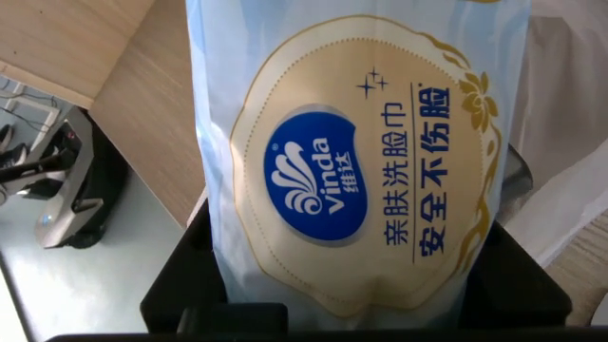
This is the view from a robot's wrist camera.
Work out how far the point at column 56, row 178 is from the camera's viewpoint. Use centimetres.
around 127.9 cm
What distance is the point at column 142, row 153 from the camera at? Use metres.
around 0.431 m
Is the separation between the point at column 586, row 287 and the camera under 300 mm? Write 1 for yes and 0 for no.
1
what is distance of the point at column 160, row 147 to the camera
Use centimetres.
around 41.5 cm
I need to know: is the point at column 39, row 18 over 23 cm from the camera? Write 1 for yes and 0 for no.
1
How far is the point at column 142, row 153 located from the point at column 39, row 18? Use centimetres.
around 23.0 cm
